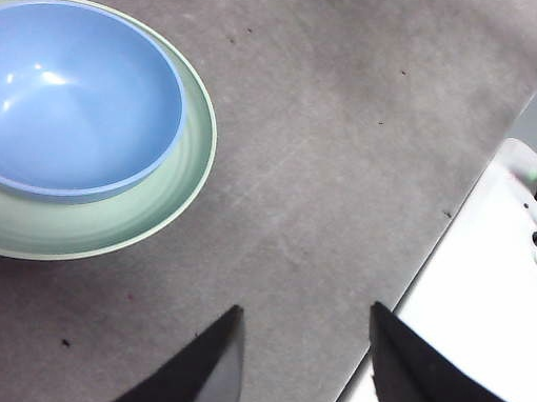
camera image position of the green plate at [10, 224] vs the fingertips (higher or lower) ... higher
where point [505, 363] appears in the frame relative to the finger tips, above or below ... below
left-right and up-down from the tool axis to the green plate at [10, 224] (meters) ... 0.16 left, 0.03 down
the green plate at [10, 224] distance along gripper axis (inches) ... 5
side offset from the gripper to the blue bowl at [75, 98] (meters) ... 0.16 left
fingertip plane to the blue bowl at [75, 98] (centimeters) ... 22
